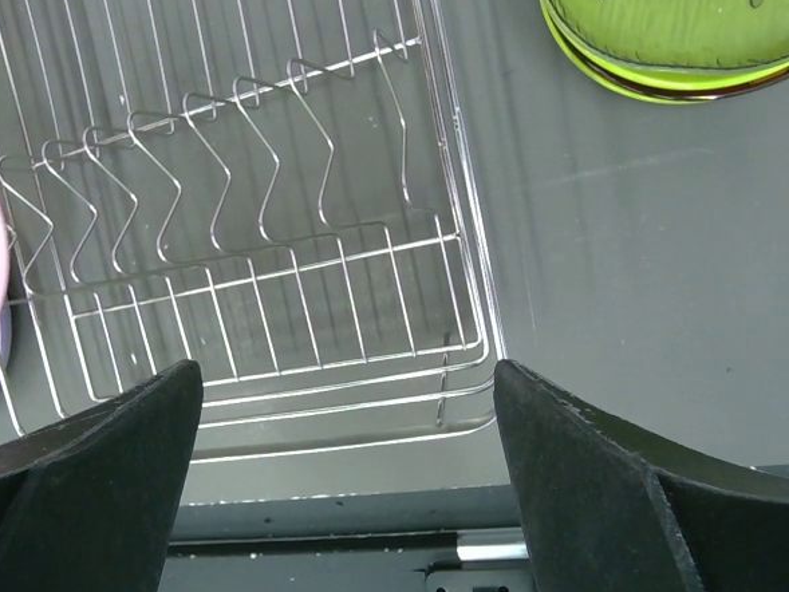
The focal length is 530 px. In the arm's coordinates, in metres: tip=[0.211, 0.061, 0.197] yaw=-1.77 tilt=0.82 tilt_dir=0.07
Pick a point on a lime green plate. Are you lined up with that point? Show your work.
Lime green plate: at (662, 28)
Going straight down, the gripper lands at: (432, 307)
Gap right in the picture: about 0.111 m
Gap up in the picture: about 0.139 m
Picture right, in the arm's axes = (cos(yaw), sin(yaw)) = (cos(-1.77), sin(-1.77)) = (-0.198, -0.980)
Picture up, in the arm's axes = (-sin(yaw), cos(yaw)) = (0.980, -0.198)
Move = gap right * picture right + gap up * picture up = 0.111 * (-0.198, -0.980) + 0.139 * (0.980, -0.198) = (0.114, -0.136) m
Target = tip + move = (0.211, 0.061) + (0.114, -0.136) = (0.325, -0.075) m
Distance to move = sqrt(0.114^2 + (-0.136)^2) = 0.177 m
Lined up (within 0.02 m)? 0.177 >= 0.02, so no
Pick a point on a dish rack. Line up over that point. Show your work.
Dish rack: at (335, 253)
Going straight down, the gripper lands at: (432, 307)
Gap right in the picture: about -0.063 m
Gap up in the picture: about 0.033 m
Picture right, in the arm's axes = (cos(yaw), sin(yaw)) = (cos(-1.77), sin(-1.77)) = (-0.198, -0.980)
Picture up, in the arm's axes = (-sin(yaw), cos(yaw)) = (0.980, -0.198)
Move = gap right * picture right + gap up * picture up = -0.063 * (-0.198, -0.980) + 0.033 * (0.980, -0.198) = (0.045, 0.055) m
Target = tip + move = (0.211, 0.061) + (0.045, 0.055) = (0.256, 0.116) m
Distance to move = sqrt(0.045^2 + 0.055^2) = 0.071 m
Already lined up (within 0.02 m)? 0.071 >= 0.02, so no
